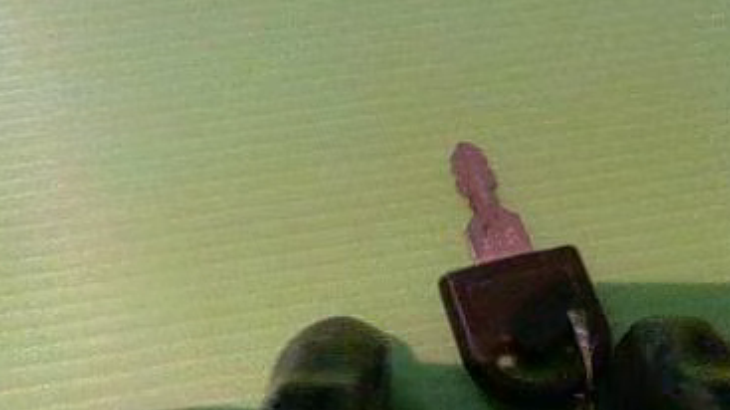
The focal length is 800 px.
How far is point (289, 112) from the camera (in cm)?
12.8
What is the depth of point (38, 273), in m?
0.12
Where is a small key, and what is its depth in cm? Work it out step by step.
Location: (518, 317)
Endpoints: (443, 304), (576, 249)
Apparent size = √((576 − 443)² + (304 − 249)²) = 144 px
Physical size ≈ 2.1 cm
Distance from the camera = focal length × physical size ÷ apparent size = 800 × 2.1 ÷ 144 = 11.7 cm
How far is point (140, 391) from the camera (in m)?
0.11
